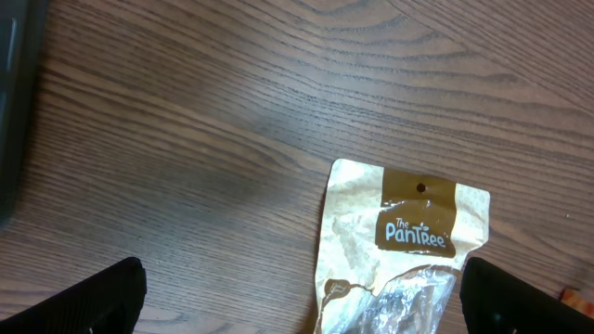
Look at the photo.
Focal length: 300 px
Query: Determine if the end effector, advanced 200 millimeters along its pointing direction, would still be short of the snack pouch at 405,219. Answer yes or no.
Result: no
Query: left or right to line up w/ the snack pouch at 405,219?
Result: Right for the snack pouch at 405,219.
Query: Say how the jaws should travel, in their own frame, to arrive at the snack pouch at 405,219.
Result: The gripper should go 92 millimeters right, 79 millimeters down and 140 millimeters forward.
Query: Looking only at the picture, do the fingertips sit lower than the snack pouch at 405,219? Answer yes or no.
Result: Yes.
